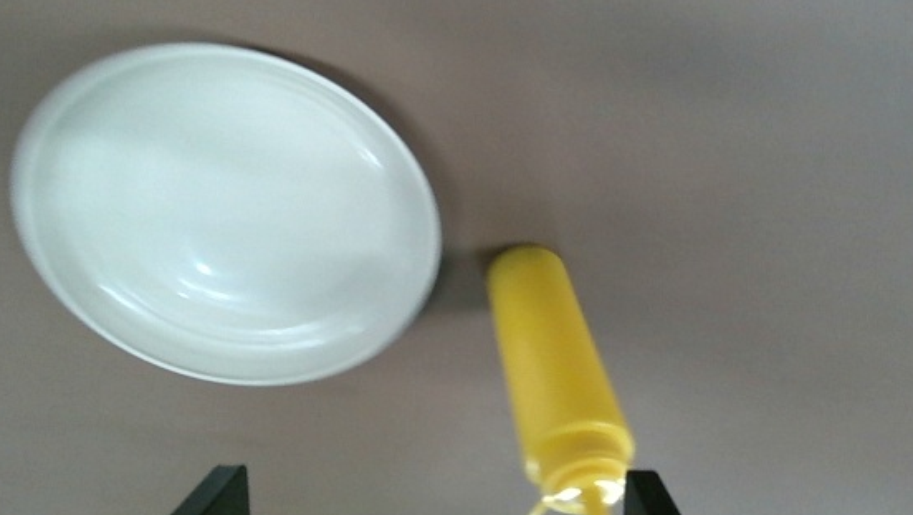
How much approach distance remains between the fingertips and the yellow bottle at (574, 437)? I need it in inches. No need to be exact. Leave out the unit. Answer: 4
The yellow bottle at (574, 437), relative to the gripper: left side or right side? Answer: right
